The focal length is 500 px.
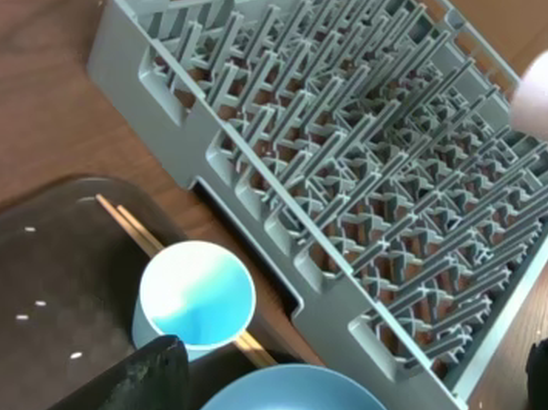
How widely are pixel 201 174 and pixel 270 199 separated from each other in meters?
0.071

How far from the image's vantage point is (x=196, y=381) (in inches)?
15.87

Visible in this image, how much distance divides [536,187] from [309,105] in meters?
0.349

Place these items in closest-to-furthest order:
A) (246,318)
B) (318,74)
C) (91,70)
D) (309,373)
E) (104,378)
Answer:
(104,378) → (246,318) → (309,373) → (91,70) → (318,74)

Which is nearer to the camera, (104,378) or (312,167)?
(104,378)

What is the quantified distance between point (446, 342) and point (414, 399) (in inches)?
4.35

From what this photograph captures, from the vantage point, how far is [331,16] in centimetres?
67.5

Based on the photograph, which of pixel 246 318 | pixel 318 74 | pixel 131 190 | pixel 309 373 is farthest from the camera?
pixel 318 74

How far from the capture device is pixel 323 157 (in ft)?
1.679

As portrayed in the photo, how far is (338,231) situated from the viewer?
516mm

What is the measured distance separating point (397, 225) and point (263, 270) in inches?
6.24

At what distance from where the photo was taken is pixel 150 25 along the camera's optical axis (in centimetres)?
51.1

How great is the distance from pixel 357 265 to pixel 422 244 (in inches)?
4.19

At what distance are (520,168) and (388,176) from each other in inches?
9.28

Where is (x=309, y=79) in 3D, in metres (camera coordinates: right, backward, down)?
(0.045, -0.615, -0.155)

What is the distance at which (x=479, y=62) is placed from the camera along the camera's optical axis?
736mm

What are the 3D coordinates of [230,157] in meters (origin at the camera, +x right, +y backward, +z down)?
(-0.034, -0.433, -0.040)

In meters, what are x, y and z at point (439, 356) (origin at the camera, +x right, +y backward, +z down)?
(0.169, -0.499, 0.157)

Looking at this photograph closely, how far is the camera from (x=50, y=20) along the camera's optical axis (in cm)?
52.8

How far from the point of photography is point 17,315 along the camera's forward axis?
1.259 feet

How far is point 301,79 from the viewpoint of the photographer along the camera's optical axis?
0.618 m

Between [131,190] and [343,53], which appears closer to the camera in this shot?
[131,190]

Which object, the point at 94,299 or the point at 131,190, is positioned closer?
the point at 94,299
